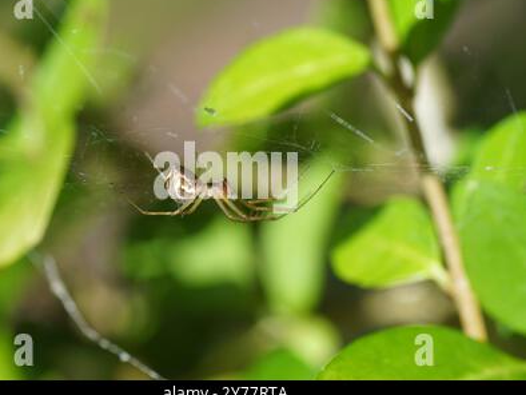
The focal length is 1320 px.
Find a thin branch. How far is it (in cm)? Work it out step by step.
Position in the image: (82, 322)
Edges: (32, 258), (154, 379)
Size in the image = √((154 - 32)² + (379 - 258)²) = 172 px
Actual size ≈ 1.9 cm
Distance from the camera = focal length × actual size / size in the image = 1320 × 1.9 / 172 = 14.6 cm
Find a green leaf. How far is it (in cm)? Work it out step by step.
Position in the image: (281, 75)
Edges: (198, 108), (361, 44)
Size in the image = √((361 - 198)² + (108 - 44)²) = 175 px
Actual size ≈ 1.5 cm
Distance from the camera = focal length × actual size / size in the image = 1320 × 1.5 / 175 = 11.3 cm
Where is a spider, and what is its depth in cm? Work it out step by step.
Position in the image: (220, 196)
Edges: (127, 199), (303, 204)
Size in the image = √((303 - 127)² + (204 - 199)²) = 176 px
Actual size ≈ 1.6 cm
Distance from the camera = focal length × actual size / size in the image = 1320 × 1.6 / 176 = 12.0 cm
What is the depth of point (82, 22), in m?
0.13
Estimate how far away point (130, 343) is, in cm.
14.8
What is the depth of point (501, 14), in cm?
16.9
